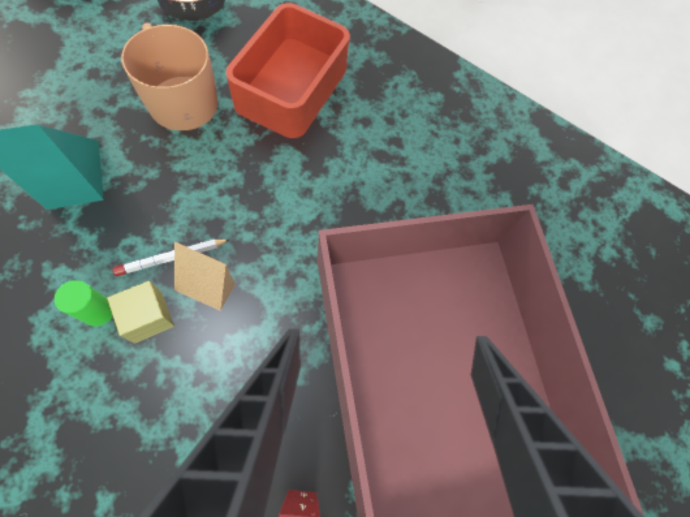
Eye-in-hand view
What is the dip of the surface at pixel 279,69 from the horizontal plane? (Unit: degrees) 0
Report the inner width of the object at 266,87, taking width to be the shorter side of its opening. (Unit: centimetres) 8.1
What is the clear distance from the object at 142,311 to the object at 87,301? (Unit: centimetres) 0.7
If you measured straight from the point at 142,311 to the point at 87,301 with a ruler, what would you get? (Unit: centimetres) 4.3
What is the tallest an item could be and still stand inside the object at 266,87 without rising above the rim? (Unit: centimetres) 4.5
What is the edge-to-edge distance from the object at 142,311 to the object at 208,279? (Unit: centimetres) 1.1
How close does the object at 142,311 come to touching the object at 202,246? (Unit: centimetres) 2.8
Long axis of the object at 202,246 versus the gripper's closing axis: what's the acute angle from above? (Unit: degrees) 23
